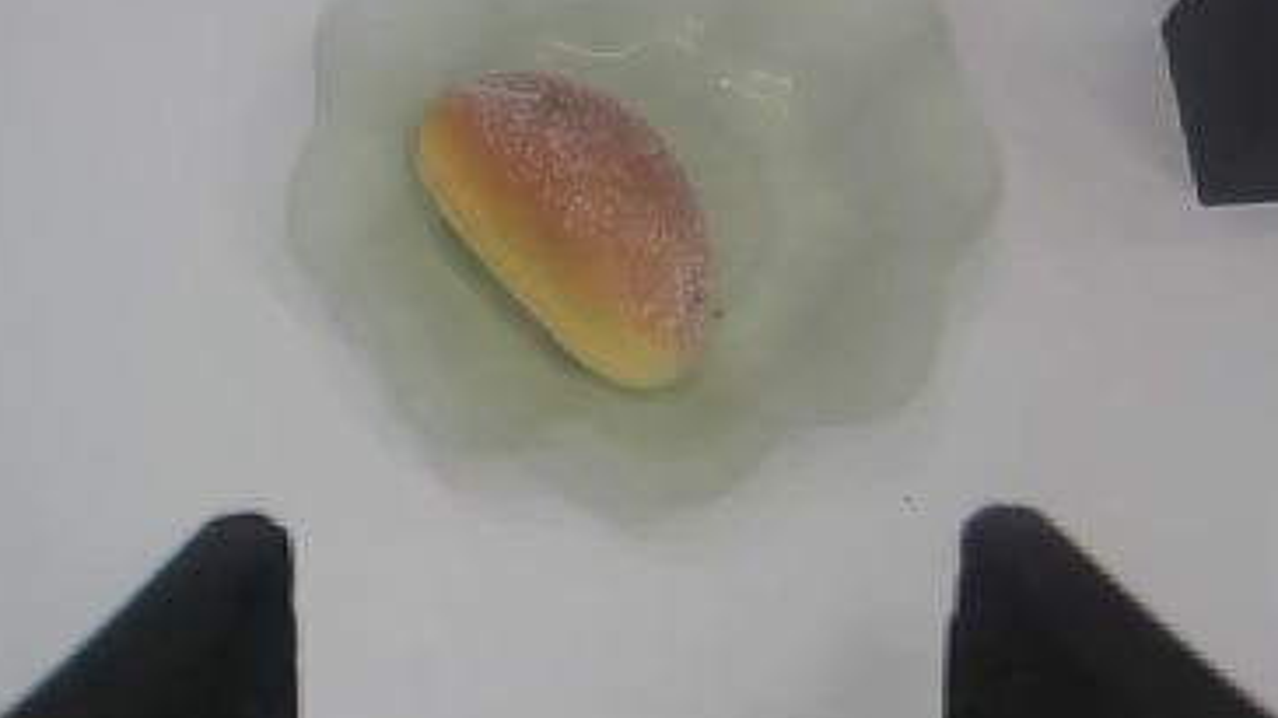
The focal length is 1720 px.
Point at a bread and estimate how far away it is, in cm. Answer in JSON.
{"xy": [558, 183], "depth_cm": 51.2}
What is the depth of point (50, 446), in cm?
54.5
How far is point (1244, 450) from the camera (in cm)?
55.5
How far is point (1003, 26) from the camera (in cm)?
61.5
